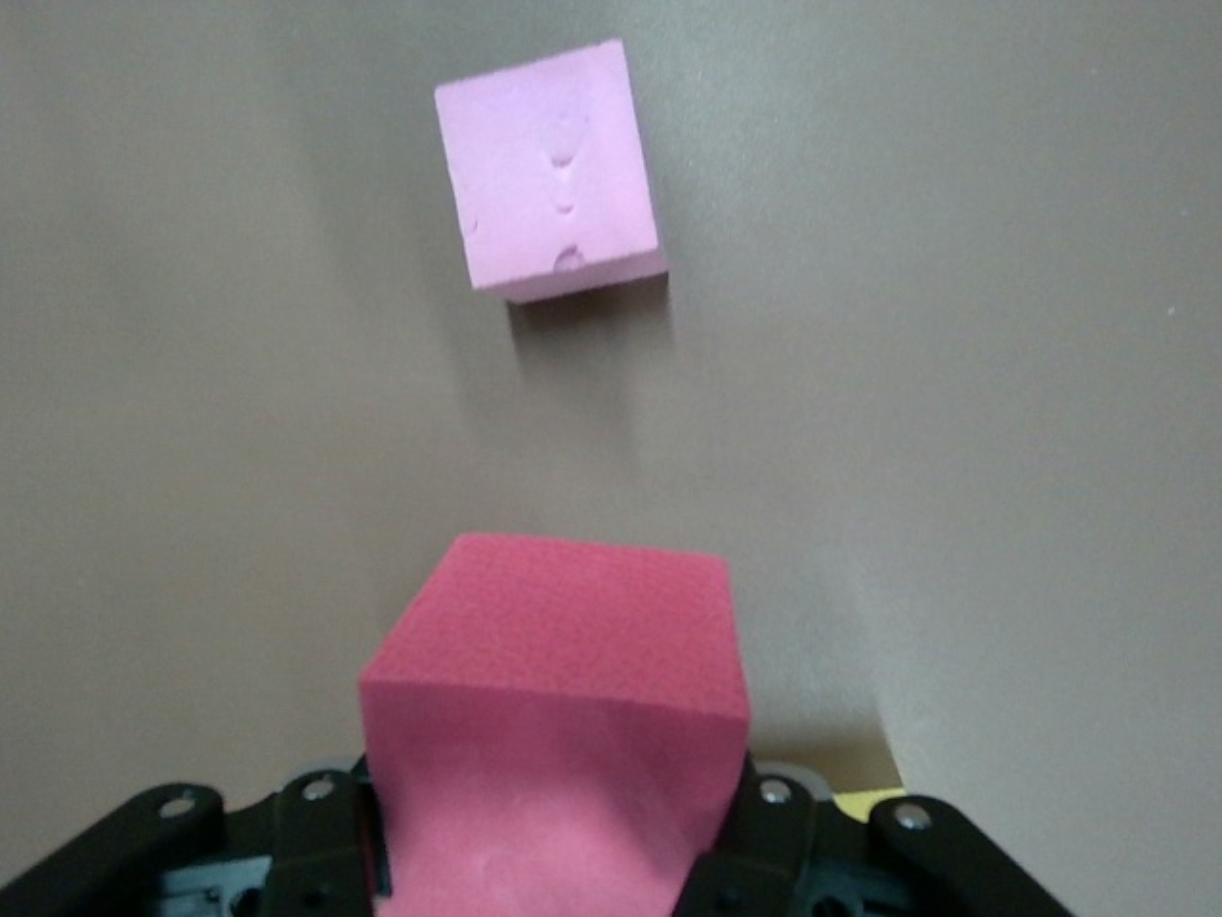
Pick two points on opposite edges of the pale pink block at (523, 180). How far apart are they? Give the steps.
True span ≈ 5.9 cm
Opposite edges: (455, 194), (642, 156)
Span in pixels = √((642 - 455)² + (194 - 156)²) = 191 px
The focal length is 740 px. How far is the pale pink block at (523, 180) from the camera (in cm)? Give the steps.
Depth = focal length × true span / span in pixels = 740 × 5.9 / 191 = 22.9 cm
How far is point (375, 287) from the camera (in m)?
0.295
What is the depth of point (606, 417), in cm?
29.4
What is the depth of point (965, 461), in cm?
28.2
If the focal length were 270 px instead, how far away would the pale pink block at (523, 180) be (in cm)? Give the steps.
Depth = focal length × true span / span in pixels = 270 × 5.9 / 191 = 8.3 cm
